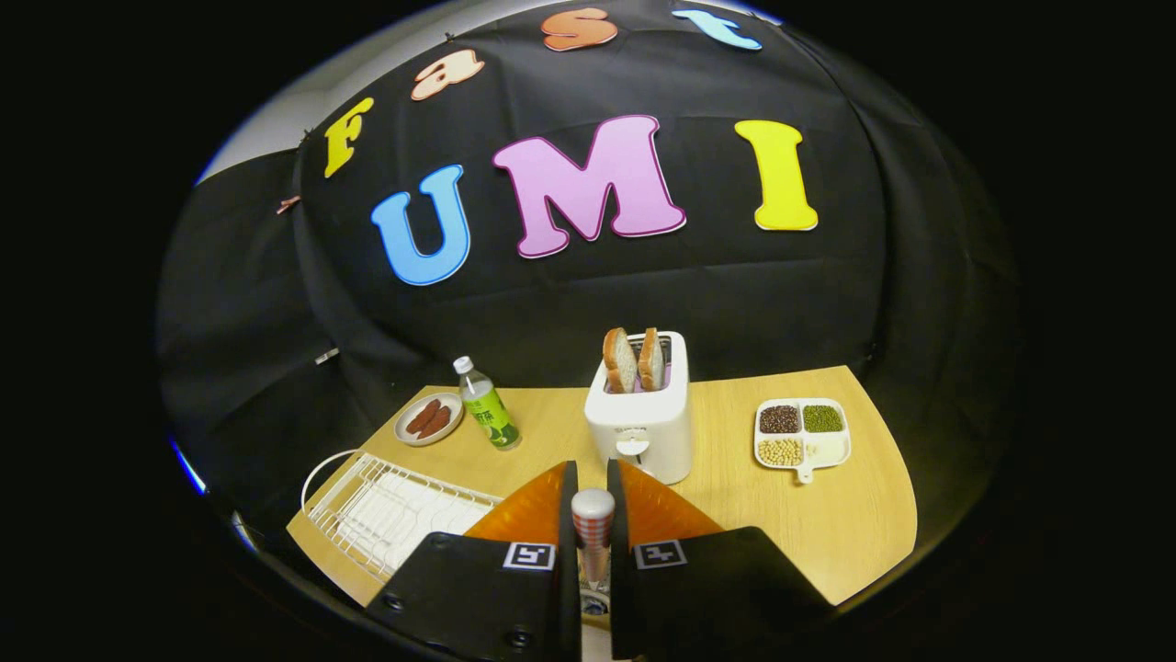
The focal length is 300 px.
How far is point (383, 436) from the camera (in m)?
0.62
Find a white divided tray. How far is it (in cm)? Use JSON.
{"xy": [822, 444], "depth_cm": 32.1}
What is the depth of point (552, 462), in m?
0.47
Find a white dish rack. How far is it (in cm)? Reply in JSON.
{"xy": [386, 504], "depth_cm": 38.8}
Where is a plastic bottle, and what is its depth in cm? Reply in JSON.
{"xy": [480, 396], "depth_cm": 45.6}
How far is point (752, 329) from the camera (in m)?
0.61
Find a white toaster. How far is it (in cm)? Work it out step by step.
Location: (638, 421)
Opposite edges: (584, 412), (687, 406)
Size in pixels = sqrt((687 - 584)^2 + (412 - 406)^2) = 103 px
Physical size ≈ 11.6 cm
Depth = focal length * physical size / size in pixels = 300 * 11.6 / 103 = 33.8 cm
